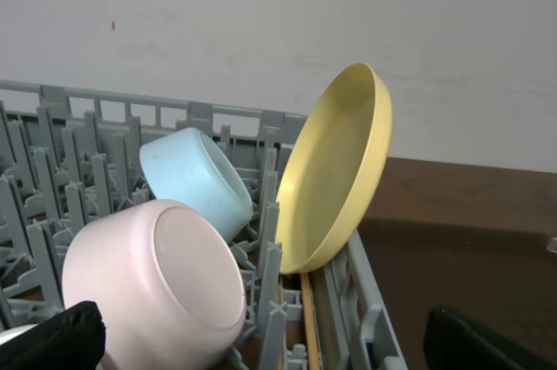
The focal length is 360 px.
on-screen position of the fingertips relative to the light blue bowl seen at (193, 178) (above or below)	below
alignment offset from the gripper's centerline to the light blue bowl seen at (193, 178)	left 5.0 cm / down 3.4 cm
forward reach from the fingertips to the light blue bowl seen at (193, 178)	17.8 cm
